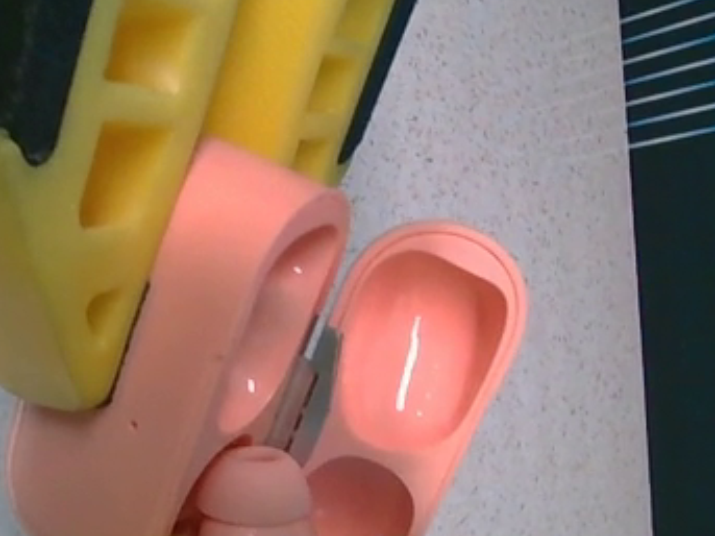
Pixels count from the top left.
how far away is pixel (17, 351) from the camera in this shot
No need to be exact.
Roughly 8 cm.
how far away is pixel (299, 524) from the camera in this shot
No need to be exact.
Roughly 9 cm.
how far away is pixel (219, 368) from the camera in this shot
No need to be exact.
Roughly 8 cm.
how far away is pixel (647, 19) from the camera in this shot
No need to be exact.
Roughly 72 cm.
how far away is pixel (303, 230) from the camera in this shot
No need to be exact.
Roughly 8 cm.
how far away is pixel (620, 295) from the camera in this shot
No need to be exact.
Roughly 67 cm.
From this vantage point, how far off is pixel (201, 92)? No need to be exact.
Roughly 8 cm.
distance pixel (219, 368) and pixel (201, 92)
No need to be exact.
Roughly 3 cm.
